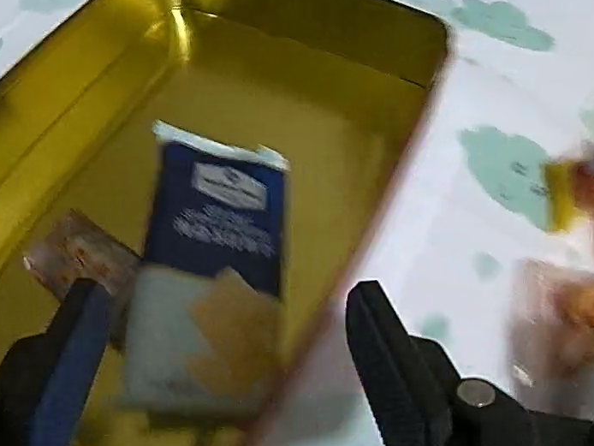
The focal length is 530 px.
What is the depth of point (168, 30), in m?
0.315
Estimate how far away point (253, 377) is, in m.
0.169
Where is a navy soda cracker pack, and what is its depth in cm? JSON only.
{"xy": [203, 332], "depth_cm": 17.4}
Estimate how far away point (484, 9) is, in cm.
30.8
